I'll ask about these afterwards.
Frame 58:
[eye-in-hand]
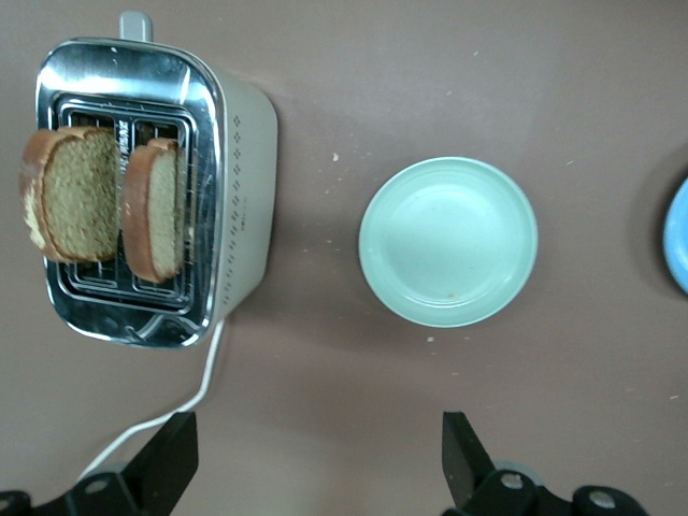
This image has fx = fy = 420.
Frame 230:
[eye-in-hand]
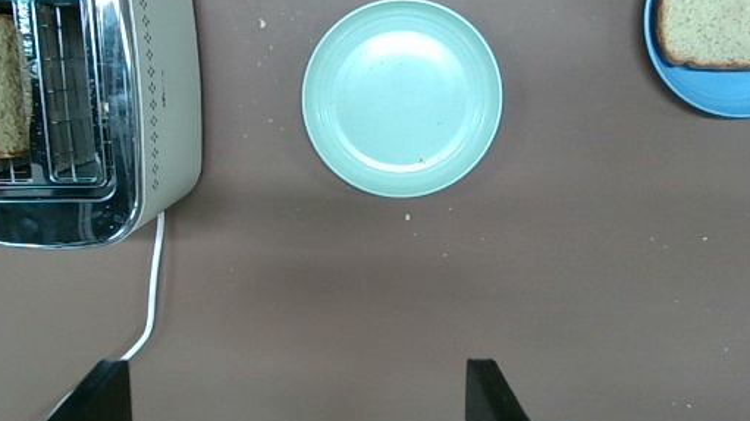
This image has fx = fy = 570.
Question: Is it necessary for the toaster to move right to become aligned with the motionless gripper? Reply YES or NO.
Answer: YES

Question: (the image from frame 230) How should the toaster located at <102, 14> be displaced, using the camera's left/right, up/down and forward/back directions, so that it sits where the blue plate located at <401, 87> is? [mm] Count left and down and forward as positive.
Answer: (-238, 34, 168)

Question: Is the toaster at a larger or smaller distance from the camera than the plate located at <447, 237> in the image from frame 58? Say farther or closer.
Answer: closer

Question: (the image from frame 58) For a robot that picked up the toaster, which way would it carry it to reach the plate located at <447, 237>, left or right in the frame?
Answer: right

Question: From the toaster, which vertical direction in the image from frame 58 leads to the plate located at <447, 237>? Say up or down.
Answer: down

